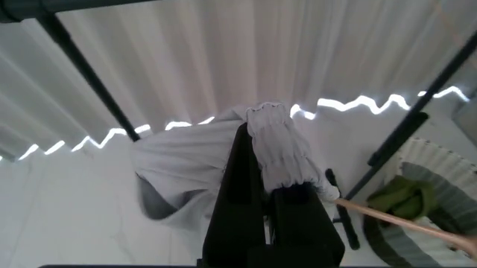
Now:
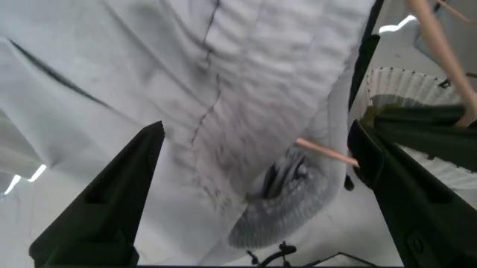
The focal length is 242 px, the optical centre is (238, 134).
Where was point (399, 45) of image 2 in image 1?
[435, 113]
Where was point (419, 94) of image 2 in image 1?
[451, 175]
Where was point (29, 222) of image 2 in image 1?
[33, 192]
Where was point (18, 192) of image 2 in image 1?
[32, 160]
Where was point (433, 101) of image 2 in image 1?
[464, 185]
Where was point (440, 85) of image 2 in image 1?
[475, 173]
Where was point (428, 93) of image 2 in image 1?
[461, 176]
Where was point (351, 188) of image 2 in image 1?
[357, 248]
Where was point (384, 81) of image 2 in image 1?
[417, 151]
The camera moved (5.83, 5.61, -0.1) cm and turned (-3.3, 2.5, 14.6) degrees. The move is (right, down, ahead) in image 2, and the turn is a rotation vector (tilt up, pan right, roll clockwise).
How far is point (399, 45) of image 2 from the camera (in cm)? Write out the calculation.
Match in image 1: (435, 113)
Lens distortion: small
Corrected for the turn = (435, 113) rotated by (3.3, -2.5, -14.6) degrees = (407, 53)
Parallax in x = 407 - 399 = 8 px, too small to triangulate
Estimated depth ~ 154.5 cm
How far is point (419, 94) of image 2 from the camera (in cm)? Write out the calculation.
Match in image 1: (451, 175)
Lens distortion: small
Corrected for the turn = (451, 175) rotated by (3.3, -2.5, -14.6) degrees = (434, 108)
Parallax in x = 434 - 419 = 15 px
Pixels from centre = 434 - 238 = 196 px
Depth = (focal length * move right - pixels from centre * move ahead) / parallax = (242 * 5.83 - 196 * (-0.1)) / 15 = (1410.86 - (-19.6)) / 15 = 1430.46 / 15 = 95.4 cm
